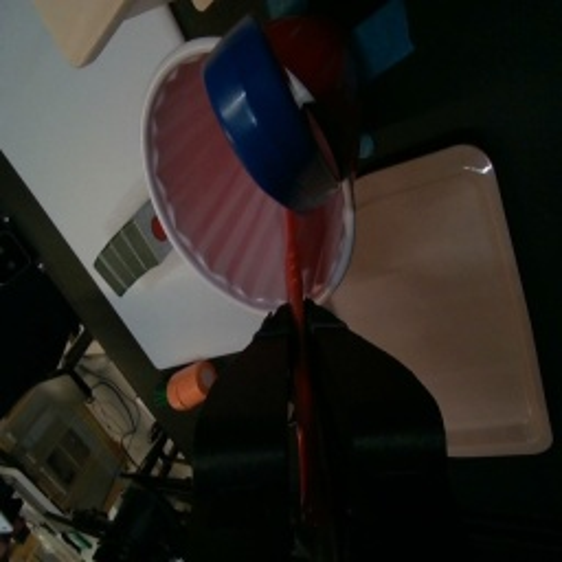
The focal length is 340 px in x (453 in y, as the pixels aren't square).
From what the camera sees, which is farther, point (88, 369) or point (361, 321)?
point (88, 369)

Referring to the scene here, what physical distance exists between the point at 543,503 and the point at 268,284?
0.336 m

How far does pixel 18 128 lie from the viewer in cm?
36.5

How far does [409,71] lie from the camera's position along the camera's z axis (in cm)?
20.3

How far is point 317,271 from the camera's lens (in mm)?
163

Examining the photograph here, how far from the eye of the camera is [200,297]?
0.382m

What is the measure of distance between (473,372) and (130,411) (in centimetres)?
250.5

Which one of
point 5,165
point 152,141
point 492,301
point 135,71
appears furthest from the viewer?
point 5,165

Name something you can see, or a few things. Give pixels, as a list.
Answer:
- red knife (293, 242)

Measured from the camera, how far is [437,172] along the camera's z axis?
0.221 meters

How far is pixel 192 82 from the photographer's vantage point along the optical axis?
17.0cm

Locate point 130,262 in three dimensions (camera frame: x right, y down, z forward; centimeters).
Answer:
(-14.9, -1.4, 33.5)

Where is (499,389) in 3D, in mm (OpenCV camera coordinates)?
(181, 68, 285)

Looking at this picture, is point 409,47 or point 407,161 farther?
point 407,161

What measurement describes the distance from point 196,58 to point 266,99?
0.180 ft

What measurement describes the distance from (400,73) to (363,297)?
0.137 meters

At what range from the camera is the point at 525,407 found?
0.283m

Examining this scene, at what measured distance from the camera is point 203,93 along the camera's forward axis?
183 millimetres
